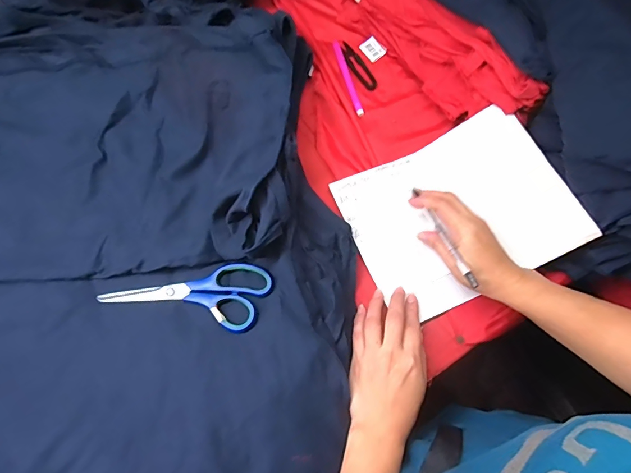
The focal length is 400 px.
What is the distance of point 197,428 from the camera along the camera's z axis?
1.237 feet

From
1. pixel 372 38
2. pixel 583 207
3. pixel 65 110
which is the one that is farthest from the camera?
pixel 372 38

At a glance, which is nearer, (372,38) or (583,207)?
(583,207)

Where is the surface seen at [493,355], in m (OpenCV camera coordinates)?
(0.485, 0.324, 1.062)

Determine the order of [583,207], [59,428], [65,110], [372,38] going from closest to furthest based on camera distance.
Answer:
[59,428], [583,207], [65,110], [372,38]

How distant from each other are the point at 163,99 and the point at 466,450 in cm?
49.1

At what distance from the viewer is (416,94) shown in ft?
1.825

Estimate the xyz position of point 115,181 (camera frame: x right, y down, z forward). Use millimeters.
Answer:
(-226, -63, 470)

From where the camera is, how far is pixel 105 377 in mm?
403

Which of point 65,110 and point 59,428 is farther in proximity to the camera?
point 65,110

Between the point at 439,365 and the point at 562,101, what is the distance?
0.332m

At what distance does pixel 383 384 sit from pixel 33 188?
1.449 ft

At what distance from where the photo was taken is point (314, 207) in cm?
44.7

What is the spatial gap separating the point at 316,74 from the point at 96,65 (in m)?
0.271

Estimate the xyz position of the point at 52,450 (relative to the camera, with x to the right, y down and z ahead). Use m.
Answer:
(-0.233, 0.191, 0.368)

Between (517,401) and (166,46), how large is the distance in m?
1.116

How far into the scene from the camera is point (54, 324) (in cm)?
42.9

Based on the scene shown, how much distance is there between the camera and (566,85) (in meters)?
0.440

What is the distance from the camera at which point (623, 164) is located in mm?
389

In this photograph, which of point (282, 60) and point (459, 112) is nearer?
point (282, 60)

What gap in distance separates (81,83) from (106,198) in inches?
5.66

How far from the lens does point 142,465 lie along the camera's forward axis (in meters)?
0.366

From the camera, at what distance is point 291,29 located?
49.6 cm
